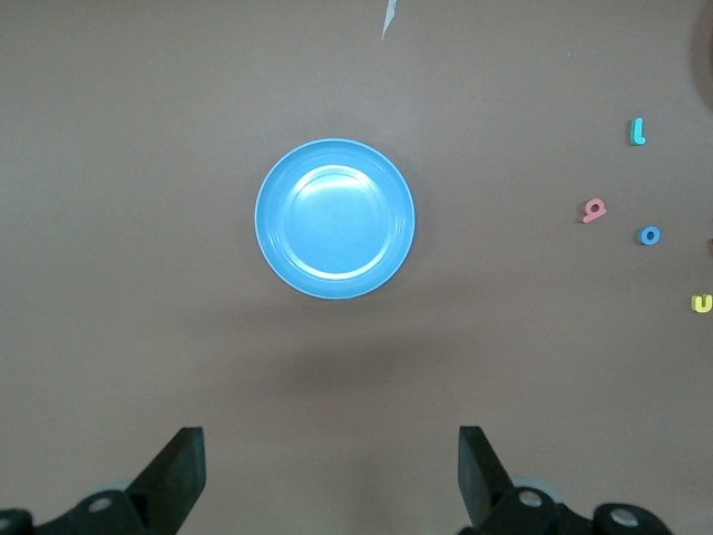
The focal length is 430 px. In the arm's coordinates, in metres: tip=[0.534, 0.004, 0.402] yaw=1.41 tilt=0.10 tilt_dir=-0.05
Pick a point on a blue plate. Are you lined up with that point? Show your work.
Blue plate: pixel (335, 216)
Spot straight below the gripper: (348, 262)
Error right in the image ≈ -0.014 m
Error up in the image ≈ 0.057 m
Image right, in the arm's axes = (cos(yaw), sin(yaw)) = (cos(1.41), sin(1.41)) = (0.160, 0.987)
Image up, in the arm's axes = (-sin(yaw), cos(yaw)) = (-0.987, 0.160)
Move = error right * image right + error up * image up = -0.014 * (0.160, 0.987) + 0.057 * (-0.987, 0.160) = (-0.058, -0.005) m
Target = tip + move = (0.534, 0.004) + (-0.058, -0.005) = (0.476, -0.001) m
Length of the move = sqrt((-0.058)^2 + (-0.005)^2) = 0.058 m
Lined up (within 0.02 m)? 0.058 >= 0.02, so no
